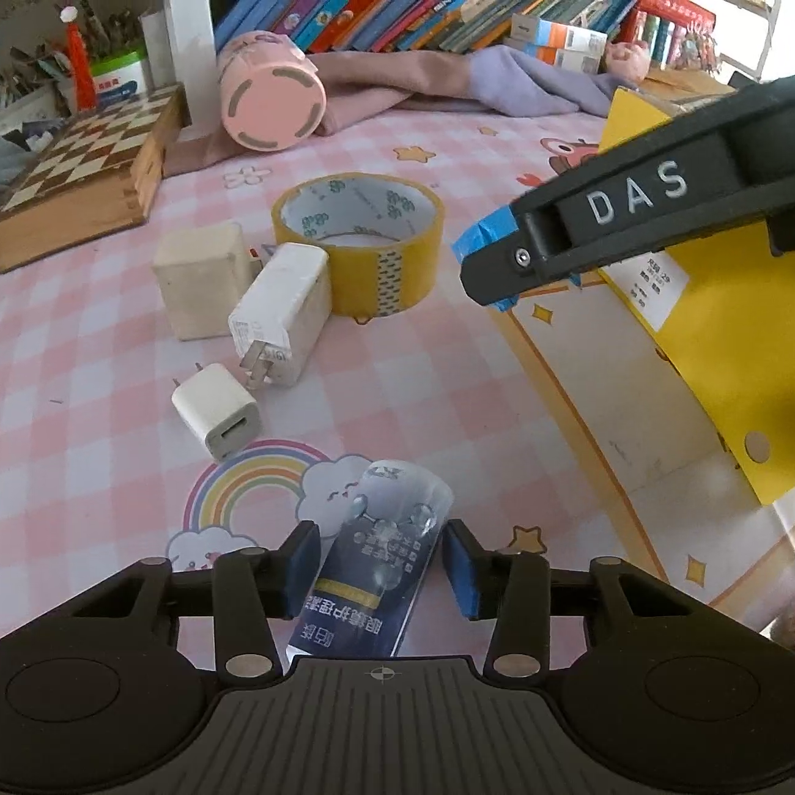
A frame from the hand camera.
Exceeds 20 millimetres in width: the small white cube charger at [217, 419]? Yes.
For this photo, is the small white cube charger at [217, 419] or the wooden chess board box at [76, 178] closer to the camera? small white cube charger
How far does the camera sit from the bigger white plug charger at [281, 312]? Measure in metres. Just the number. 0.178
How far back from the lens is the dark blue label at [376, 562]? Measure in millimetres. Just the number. 128
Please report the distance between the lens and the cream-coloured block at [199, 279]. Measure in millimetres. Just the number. 189
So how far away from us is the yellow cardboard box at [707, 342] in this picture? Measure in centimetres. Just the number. 19.5
